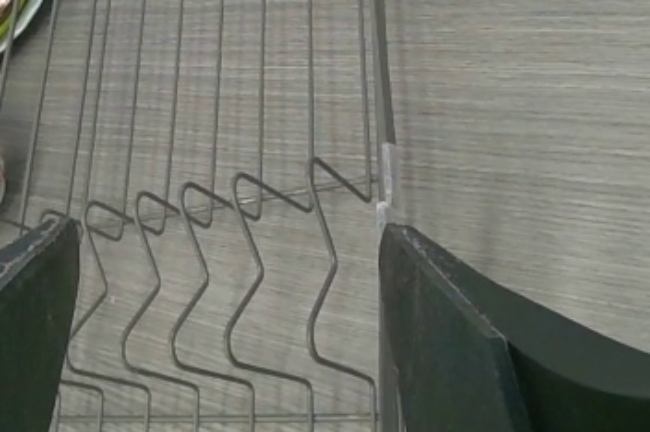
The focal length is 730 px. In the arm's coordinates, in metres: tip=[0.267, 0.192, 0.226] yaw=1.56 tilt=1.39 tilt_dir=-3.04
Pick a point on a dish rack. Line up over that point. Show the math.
Dish rack: pixel (202, 91)
Spot straight below the gripper: (481, 392)
Error right in the image ~ -0.143 m
Error up in the image ~ 0.191 m
Image right, in the arm's axes = (cos(yaw), sin(yaw)) = (cos(1.56), sin(1.56)) = (0.011, 1.000)
Image up, in the arm's axes = (-sin(yaw), cos(yaw)) = (-1.000, 0.011)
Move = error right * image right + error up * image up = -0.143 * (0.011, 1.000) + 0.191 * (-1.000, 0.011) = (-0.193, -0.141) m
New position = tip + move = (0.267, 0.192) + (-0.193, -0.141) = (0.074, 0.051) m
Length of the move = sqrt((-0.193)**2 + (-0.141)**2) = 0.239 m
Lined up to begin with (within 0.02 m)? 0.239 >= 0.02, so no
